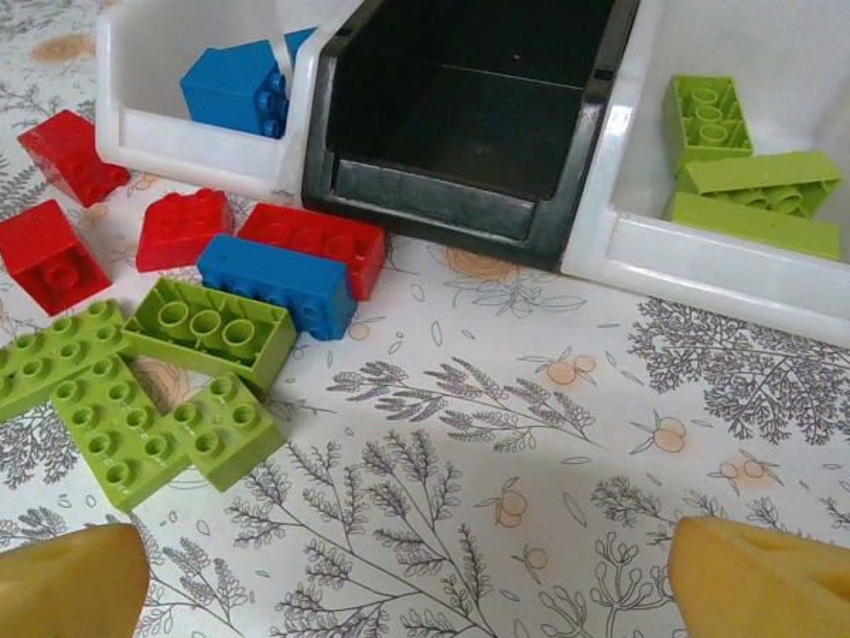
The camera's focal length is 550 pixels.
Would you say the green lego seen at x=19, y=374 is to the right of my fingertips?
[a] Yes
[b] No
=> [b] No
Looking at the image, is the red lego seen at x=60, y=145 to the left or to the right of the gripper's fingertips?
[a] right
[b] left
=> [b] left
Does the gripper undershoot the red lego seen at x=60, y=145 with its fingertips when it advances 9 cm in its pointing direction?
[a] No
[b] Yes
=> [b] Yes
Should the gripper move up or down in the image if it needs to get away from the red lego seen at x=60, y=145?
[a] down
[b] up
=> [a] down
